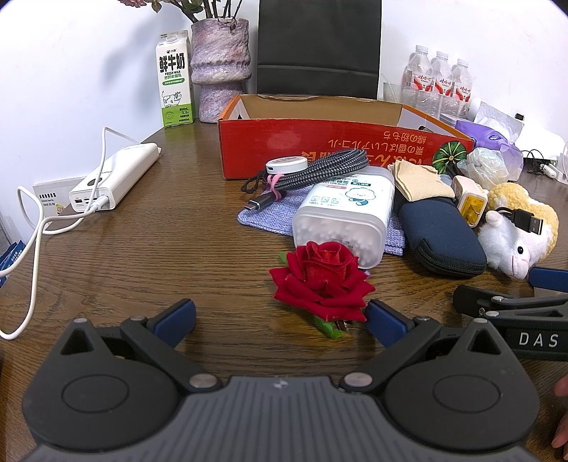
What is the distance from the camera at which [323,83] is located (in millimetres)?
468

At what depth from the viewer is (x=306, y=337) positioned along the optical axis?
0.466 feet

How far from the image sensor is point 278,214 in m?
0.227

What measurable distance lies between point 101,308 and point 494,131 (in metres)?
0.601

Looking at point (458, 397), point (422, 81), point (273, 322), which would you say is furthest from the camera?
point (422, 81)

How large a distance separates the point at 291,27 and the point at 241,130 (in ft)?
1.117

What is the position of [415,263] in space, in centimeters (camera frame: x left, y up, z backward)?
(-10.3, -2.0, -18.7)

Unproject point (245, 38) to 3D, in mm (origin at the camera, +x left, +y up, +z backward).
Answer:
(75, 412, -434)

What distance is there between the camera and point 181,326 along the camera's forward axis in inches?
4.65

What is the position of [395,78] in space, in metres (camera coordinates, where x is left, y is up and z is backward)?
(-0.283, 0.397, -0.532)

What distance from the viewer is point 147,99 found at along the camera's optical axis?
57.9 centimetres

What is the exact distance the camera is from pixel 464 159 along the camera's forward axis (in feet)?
0.906

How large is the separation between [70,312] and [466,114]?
0.837 metres

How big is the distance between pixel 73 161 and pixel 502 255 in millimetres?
1069

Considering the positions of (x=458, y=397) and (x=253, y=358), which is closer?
(x=458, y=397)

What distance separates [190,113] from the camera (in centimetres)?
52.6

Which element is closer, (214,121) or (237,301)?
(237,301)

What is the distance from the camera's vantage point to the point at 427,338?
7.5cm

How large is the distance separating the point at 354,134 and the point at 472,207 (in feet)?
0.478

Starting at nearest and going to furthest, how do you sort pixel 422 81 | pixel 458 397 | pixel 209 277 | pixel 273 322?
pixel 458 397, pixel 273 322, pixel 209 277, pixel 422 81

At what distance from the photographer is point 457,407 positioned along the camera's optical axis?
41 mm

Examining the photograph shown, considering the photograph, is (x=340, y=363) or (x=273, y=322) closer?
(x=340, y=363)

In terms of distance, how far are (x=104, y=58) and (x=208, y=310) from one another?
2.568ft
